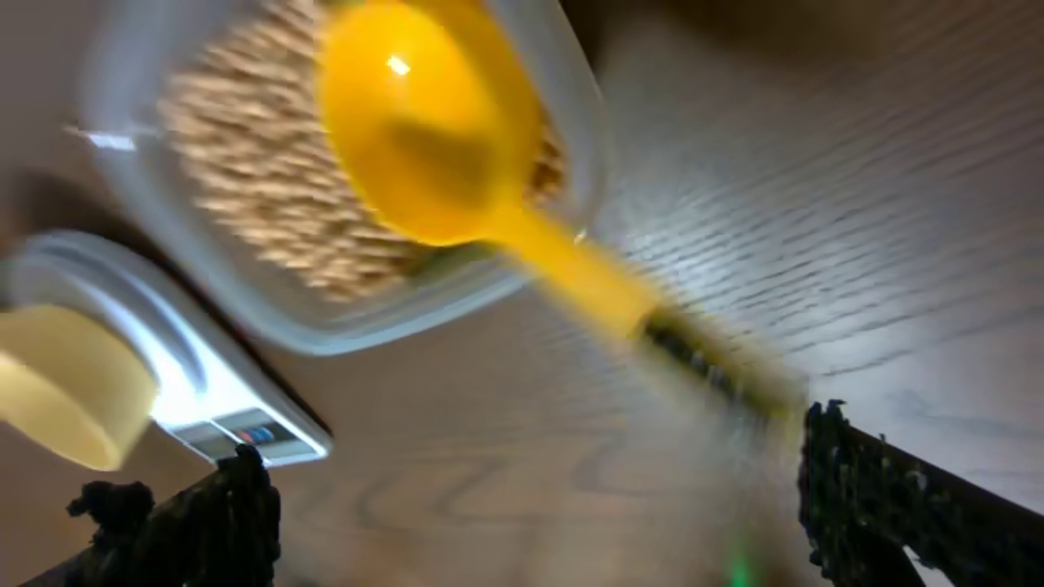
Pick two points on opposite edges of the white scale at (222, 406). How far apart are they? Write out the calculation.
True size ≈ 22.2 cm
Opposite edges: (30, 241), (298, 462)
Size in the image = √((298 − 30)² + (462 − 241)²) = 347 px
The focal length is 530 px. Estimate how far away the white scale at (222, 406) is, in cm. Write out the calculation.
Distance from the camera = focal length × true size ÷ size in the image = 530 × 22.2 ÷ 347 = 33.9 cm
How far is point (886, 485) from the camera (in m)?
0.071
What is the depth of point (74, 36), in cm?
24.9
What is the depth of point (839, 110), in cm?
16.3
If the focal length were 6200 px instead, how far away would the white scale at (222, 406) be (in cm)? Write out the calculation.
Distance from the camera = focal length × true size ÷ size in the image = 6200 × 22.2 ÷ 347 = 396.7 cm
